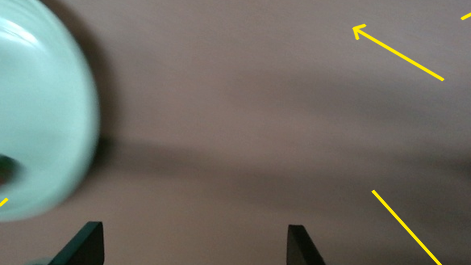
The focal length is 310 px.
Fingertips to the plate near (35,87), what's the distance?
7.4 inches
